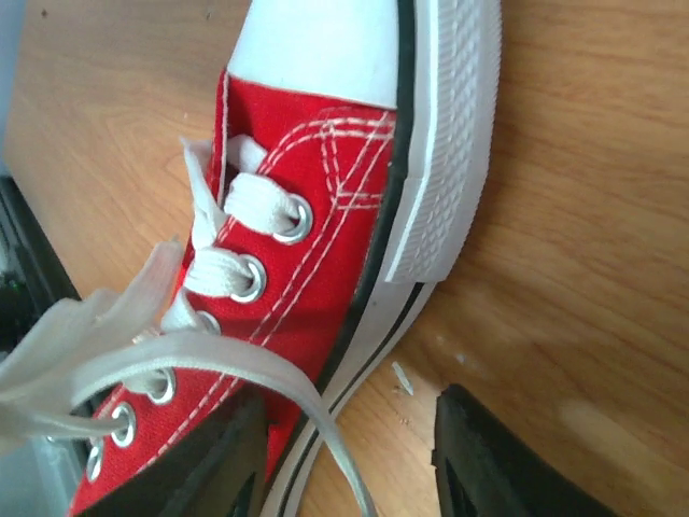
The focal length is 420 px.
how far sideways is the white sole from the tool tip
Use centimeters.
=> Should be 2.0 cm right.
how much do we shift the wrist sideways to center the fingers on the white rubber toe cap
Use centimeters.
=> 0.6 cm left, more or less.
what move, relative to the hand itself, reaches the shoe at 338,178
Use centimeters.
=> The fingertips need to go 0.2 cm left, 5.0 cm up and 0.9 cm forward.
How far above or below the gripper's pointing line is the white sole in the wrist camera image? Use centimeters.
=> You need 7.6 cm up.
